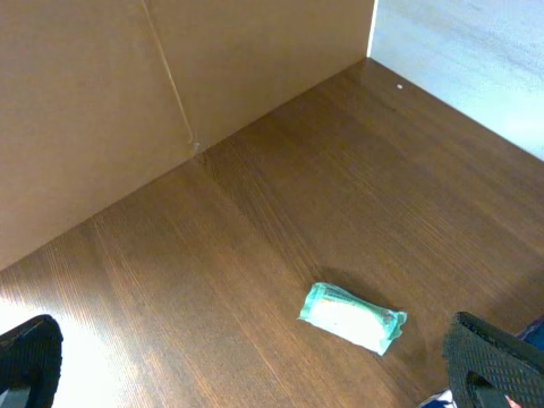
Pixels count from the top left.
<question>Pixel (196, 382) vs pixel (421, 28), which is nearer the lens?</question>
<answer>Pixel (196, 382).</answer>
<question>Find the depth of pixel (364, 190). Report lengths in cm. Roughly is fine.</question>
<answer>59 cm.</answer>
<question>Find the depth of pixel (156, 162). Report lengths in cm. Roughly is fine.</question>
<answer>62 cm.</answer>
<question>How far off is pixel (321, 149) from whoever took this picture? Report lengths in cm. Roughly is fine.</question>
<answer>64 cm.</answer>
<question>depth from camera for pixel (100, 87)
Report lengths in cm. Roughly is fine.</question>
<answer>48 cm.</answer>
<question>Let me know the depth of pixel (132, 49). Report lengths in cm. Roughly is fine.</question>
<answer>47 cm.</answer>
